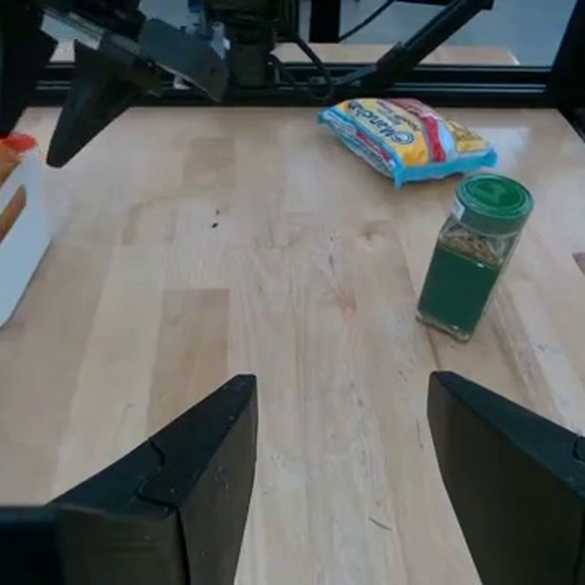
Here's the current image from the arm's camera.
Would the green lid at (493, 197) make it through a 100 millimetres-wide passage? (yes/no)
Yes.

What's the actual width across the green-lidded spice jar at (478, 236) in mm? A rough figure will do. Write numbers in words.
Forty-two millimetres.

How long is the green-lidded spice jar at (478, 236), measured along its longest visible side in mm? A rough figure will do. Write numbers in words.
One hundred seven millimetres.

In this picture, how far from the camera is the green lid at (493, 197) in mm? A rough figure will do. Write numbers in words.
Three hundred four millimetres.

